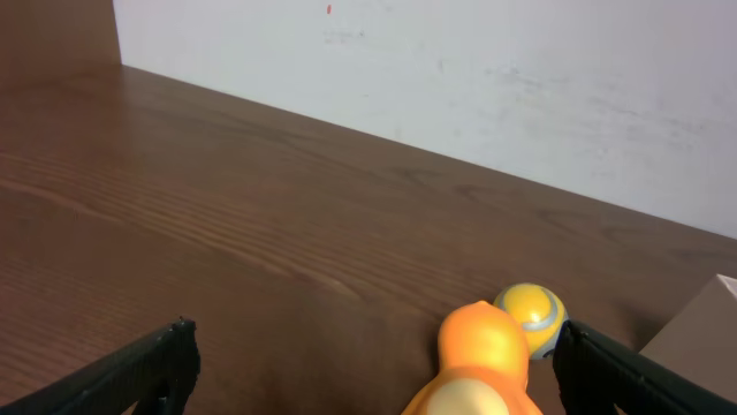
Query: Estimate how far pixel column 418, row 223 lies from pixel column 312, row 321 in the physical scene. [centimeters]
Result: 19.1cm
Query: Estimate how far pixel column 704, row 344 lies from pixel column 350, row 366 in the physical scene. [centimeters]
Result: 25.5cm
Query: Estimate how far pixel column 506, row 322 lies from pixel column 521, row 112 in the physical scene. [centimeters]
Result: 39.1cm
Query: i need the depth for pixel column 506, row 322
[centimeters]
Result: 25.4cm
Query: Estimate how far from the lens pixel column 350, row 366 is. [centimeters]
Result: 27.0cm
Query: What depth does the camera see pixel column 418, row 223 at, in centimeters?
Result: 43.9cm
